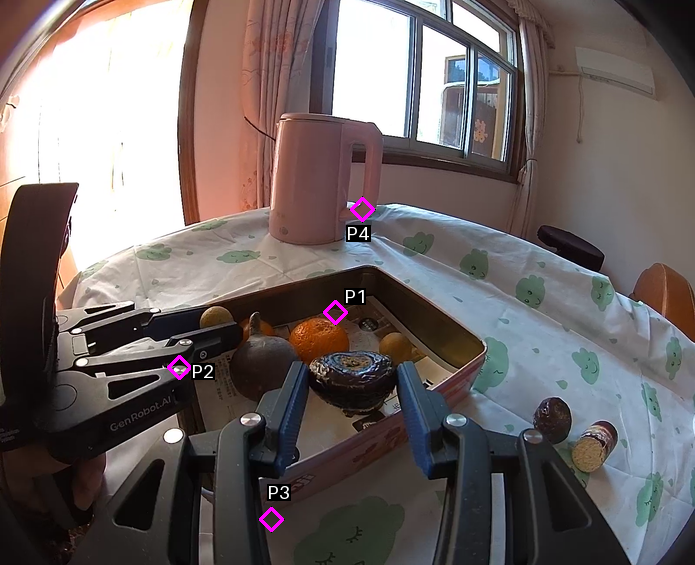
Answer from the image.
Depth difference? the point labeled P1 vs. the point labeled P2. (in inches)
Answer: 6.6 inches
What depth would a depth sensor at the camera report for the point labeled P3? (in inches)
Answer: 4.1 inches
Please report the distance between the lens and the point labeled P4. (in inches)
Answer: 16.1 inches
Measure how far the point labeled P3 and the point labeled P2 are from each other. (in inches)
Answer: 3.8 inches
